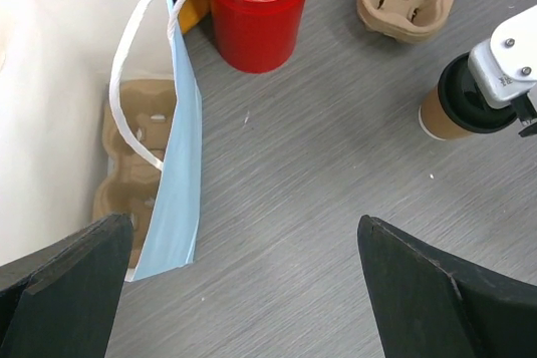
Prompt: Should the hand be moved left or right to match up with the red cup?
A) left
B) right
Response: B

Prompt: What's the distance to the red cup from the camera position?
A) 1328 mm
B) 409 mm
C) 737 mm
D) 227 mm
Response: B

